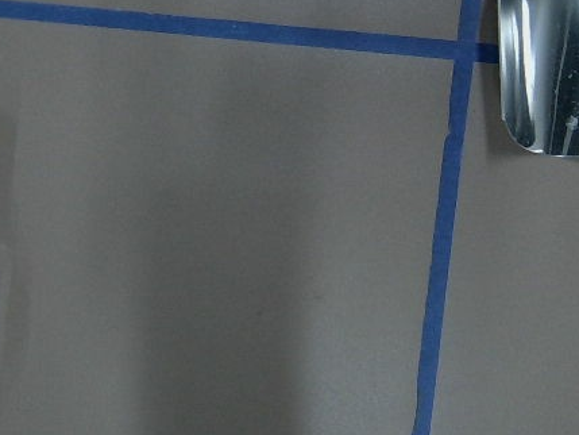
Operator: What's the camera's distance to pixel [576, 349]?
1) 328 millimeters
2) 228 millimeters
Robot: 1
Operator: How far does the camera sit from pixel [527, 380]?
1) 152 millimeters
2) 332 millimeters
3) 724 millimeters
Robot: 2
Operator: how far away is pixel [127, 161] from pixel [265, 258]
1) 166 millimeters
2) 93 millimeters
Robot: 2
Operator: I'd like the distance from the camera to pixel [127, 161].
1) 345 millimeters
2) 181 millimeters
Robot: 1
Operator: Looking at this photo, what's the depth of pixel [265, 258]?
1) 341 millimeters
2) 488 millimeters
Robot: 1
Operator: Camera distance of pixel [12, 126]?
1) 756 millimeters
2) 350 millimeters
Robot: 2
